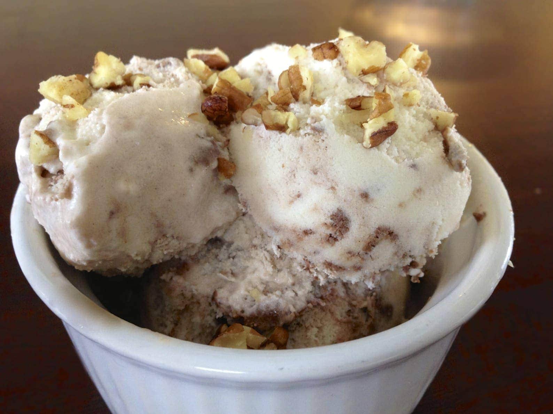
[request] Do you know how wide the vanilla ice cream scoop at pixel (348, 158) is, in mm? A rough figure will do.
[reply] 49 millimeters
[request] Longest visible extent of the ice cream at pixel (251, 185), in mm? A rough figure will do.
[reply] 82 millimeters
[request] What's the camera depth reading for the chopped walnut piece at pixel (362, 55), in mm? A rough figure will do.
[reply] 151 millimeters
